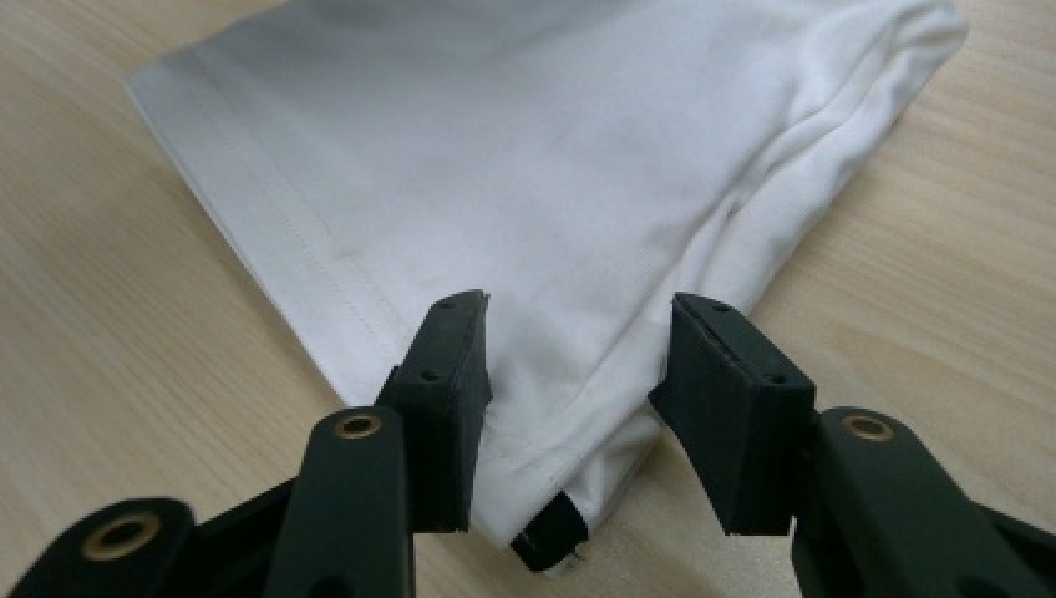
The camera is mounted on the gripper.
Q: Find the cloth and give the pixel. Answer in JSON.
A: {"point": [536, 150]}
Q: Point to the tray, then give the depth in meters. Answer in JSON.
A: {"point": null, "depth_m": null}
